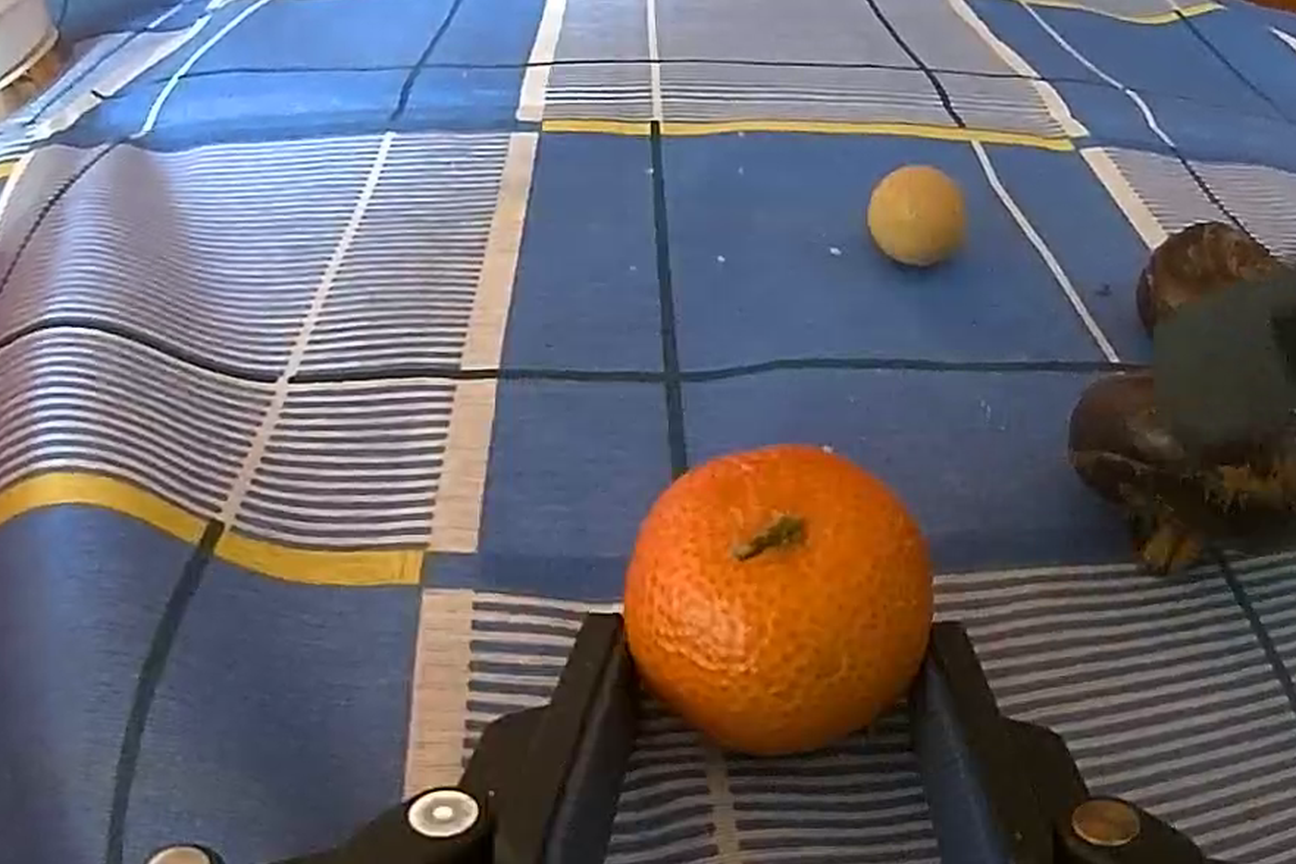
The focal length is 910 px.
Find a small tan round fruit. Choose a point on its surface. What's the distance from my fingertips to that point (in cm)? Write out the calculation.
Where the fingertips would meet: pixel (767, 644), depth ≈ 13.1 cm
Small tan round fruit: pixel (911, 210), depth ≈ 20.1 cm
Ahead = object depth - fingertip depth = 20.1 - 13.1 = 7.0 cm
Right of the fingertips ≈ 3.3 cm
Down from the fingertips ≈ -8.0 cm
Distance = √(ahead² + right² + down²) = √(7.0² + 3.3² + (-8.0)²) = 11.1 cm
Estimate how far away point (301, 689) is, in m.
0.110
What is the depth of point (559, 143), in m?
0.240
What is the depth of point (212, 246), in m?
0.190
